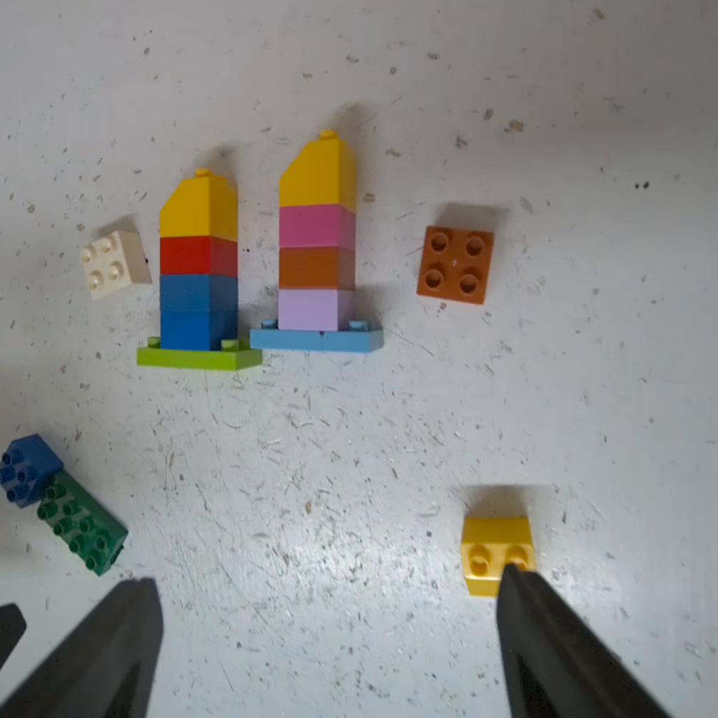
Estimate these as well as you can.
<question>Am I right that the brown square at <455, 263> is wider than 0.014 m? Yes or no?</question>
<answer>Yes</answer>
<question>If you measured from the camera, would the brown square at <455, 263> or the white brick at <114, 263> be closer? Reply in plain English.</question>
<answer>The brown square is closer to the camera.</answer>
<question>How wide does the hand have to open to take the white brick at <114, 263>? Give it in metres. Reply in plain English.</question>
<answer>0.038 m or so.</answer>
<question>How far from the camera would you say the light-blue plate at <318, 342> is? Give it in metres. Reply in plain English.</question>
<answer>0.238 m, roughly.</answer>
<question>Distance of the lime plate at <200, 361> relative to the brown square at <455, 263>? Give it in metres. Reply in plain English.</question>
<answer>About 0.139 m apart.</answer>
